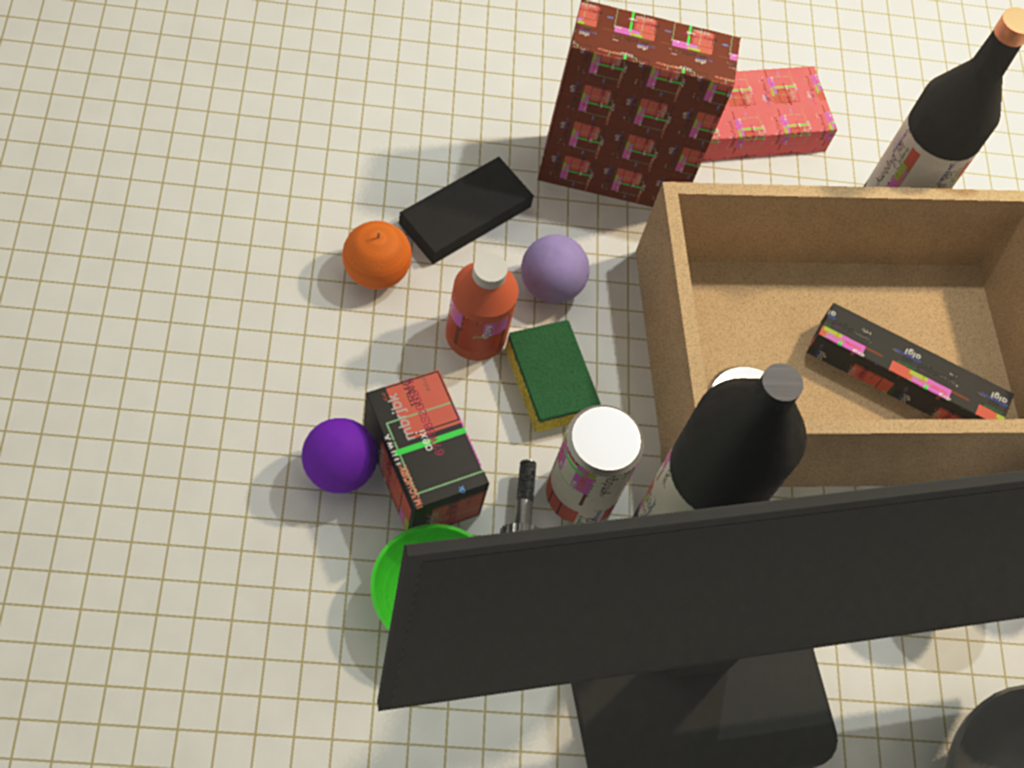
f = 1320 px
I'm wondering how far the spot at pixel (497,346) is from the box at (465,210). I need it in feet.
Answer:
0.5ft
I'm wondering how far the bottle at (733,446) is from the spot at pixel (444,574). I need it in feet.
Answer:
1.0ft
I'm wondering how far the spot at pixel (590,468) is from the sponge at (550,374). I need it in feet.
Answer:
0.5ft
